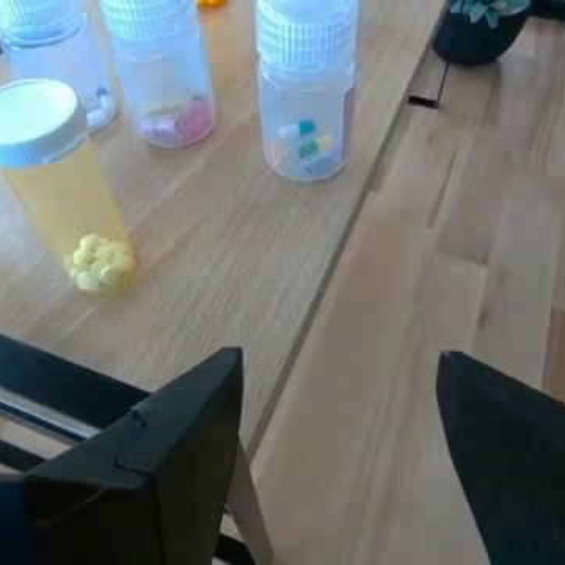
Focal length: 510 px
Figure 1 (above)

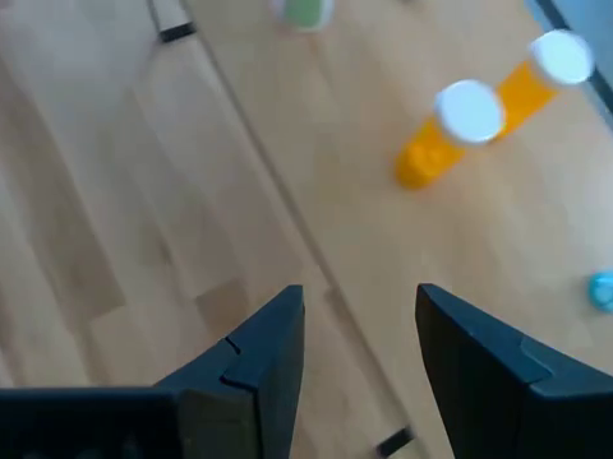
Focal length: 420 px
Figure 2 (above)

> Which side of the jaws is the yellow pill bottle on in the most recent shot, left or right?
Right
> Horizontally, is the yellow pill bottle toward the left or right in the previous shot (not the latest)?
Left
